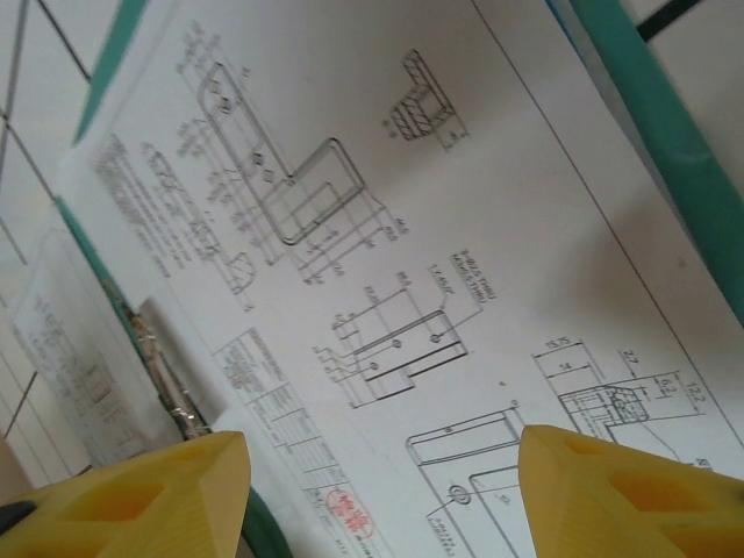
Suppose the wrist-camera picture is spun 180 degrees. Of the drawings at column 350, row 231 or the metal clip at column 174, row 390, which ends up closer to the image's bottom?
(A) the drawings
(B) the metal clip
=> (A) the drawings
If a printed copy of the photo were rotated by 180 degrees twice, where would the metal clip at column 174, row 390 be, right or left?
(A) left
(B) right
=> (A) left
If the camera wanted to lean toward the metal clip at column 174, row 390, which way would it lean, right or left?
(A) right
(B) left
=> (B) left
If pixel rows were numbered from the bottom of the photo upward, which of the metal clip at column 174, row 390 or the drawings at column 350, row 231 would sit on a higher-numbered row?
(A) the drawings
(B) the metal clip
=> (A) the drawings
